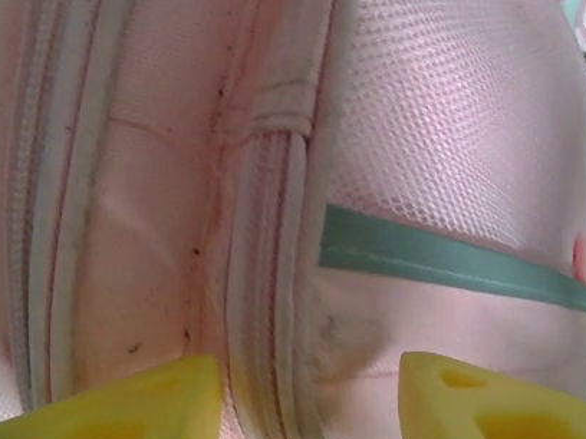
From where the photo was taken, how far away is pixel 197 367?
0.09 metres

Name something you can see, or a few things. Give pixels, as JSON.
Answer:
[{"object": "smooth grey strip", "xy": [454, 258]}]

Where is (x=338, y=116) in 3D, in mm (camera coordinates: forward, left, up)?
(81, -7, 15)

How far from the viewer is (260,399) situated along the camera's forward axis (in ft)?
0.27

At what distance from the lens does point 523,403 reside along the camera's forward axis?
0.07m

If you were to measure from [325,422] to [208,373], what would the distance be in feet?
0.06

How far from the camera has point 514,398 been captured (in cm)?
7.5

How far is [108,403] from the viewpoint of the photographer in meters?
0.08

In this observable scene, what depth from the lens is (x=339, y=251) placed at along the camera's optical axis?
0.278ft

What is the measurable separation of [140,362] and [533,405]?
0.06 metres

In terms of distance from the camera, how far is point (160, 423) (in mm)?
71

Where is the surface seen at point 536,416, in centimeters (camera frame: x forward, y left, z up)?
(7.3, -3.1, -2.5)

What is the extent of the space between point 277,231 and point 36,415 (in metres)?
0.04

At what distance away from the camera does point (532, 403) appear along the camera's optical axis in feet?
0.24
